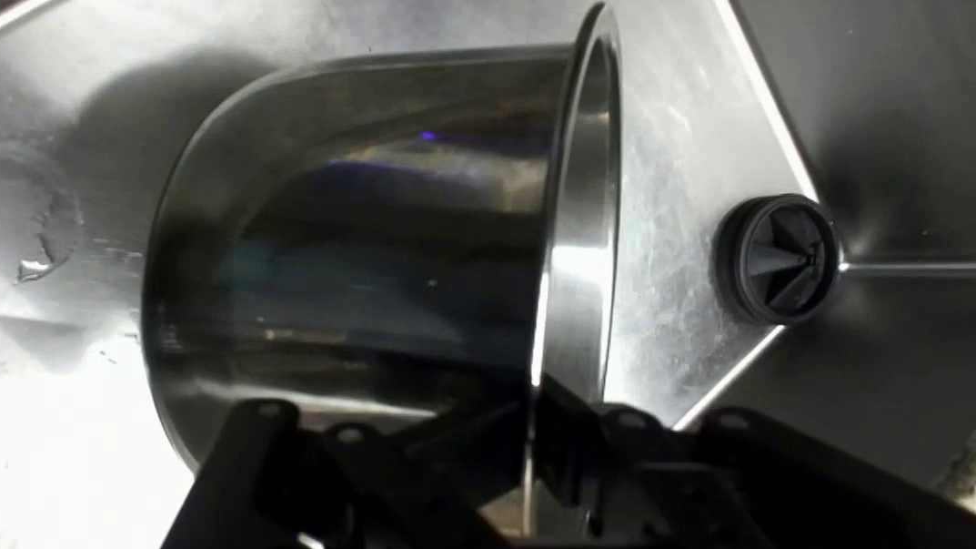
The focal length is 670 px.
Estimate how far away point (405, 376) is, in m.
0.15
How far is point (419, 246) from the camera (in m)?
0.14
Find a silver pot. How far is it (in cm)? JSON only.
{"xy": [367, 246], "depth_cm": 14.8}
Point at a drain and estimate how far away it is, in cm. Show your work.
Location: (781, 259)
Endpoints: (768, 196), (785, 325)
Span in the image = sqrt((785 - 768)^2 + (325 - 196)^2) = 130 px
True span: about 8.2 cm
Distance = focal length * true span / span in the image = 670 * 8.2 / 130 = 42.3 cm
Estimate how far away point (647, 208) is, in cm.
40.2
